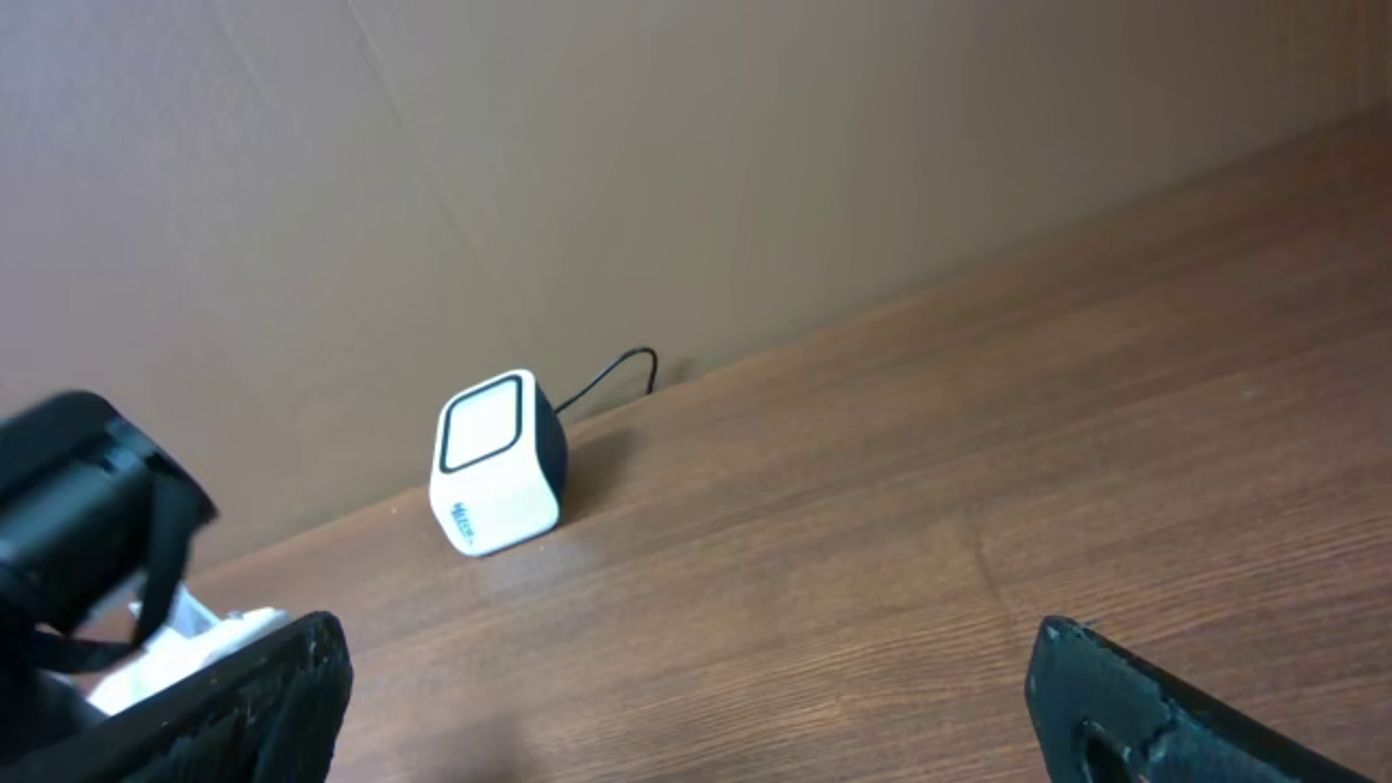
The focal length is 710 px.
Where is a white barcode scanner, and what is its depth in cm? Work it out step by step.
Position in the image: (501, 436)
Opposite edges: (430, 490), (565, 436)
Apparent size = √((565 - 430)² + (490 - 436)²) = 145 px
Actual size ≈ 10.8 cm
Depth = focal length × actual size / apparent size = 710 × 10.8 / 145 = 52.9 cm
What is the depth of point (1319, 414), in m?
0.31
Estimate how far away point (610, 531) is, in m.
0.48
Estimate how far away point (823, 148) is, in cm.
57.5
